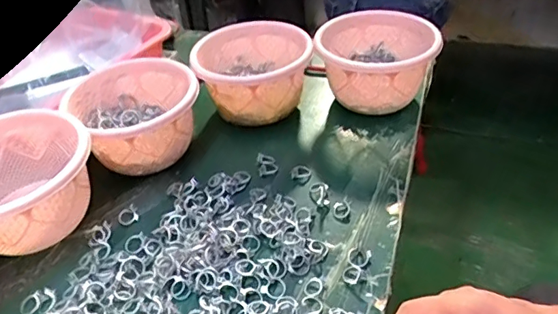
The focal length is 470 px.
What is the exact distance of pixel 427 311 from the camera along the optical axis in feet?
0.873

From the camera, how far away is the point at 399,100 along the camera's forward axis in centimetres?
54.9

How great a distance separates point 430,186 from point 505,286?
1.149 feet

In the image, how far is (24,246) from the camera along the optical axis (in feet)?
1.430

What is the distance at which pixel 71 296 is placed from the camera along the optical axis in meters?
0.420

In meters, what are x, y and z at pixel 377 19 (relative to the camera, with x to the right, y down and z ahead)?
(0.125, -0.174, 0.601)

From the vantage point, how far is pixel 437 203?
4.749ft

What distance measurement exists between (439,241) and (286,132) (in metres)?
0.887

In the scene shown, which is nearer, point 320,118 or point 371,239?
point 371,239

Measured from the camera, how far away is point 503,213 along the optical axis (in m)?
1.358

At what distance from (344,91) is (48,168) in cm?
34.3

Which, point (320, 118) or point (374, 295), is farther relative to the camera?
point (320, 118)

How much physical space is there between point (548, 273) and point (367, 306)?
1.063 metres

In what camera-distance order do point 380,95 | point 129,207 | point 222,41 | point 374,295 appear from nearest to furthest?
point 374,295
point 129,207
point 380,95
point 222,41

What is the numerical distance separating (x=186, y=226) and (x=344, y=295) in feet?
0.552

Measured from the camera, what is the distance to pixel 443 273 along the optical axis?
3.977 feet

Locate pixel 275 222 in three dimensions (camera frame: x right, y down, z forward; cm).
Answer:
(-0.4, 6.3, 45.7)

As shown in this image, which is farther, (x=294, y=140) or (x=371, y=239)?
(x=294, y=140)

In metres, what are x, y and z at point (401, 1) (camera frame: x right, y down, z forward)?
(0.263, -0.333, 1.018)

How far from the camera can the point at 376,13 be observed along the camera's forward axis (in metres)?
0.600

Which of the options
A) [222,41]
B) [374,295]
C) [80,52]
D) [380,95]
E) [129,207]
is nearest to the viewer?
[374,295]

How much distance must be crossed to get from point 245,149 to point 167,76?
128mm

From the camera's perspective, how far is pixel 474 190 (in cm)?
138.4
